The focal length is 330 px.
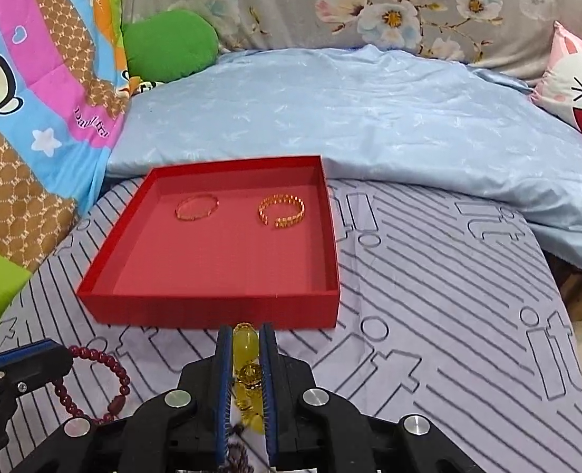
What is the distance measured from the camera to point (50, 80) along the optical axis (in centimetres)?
48.1

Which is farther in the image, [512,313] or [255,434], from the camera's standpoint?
[512,313]

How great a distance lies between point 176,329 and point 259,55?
1.021 metres

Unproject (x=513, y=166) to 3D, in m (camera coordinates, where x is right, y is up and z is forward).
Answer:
(0.366, 0.116, 0.433)

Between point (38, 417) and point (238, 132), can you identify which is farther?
point (238, 132)

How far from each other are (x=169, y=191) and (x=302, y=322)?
11.87 inches

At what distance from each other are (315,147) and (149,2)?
96.4cm

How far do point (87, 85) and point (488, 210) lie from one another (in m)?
0.809

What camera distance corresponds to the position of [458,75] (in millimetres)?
821

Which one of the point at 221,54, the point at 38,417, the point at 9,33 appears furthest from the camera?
the point at 221,54

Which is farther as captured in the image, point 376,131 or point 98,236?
point 376,131

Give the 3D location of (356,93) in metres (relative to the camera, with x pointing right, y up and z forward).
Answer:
(0.154, 0.322, 0.679)

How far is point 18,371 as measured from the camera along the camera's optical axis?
101 millimetres

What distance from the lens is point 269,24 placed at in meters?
0.978

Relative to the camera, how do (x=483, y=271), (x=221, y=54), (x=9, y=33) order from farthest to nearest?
(x=221, y=54), (x=9, y=33), (x=483, y=271)

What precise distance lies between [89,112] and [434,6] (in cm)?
107.4

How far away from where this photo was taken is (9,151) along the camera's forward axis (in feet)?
1.214

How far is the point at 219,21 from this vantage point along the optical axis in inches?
38.45

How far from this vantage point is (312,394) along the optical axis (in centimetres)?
7.1

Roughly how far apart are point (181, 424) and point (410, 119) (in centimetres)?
61.6

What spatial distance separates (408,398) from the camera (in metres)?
0.223

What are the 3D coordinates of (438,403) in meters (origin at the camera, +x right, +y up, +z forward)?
(0.122, -0.128, 0.216)

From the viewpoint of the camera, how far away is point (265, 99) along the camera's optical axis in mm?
660
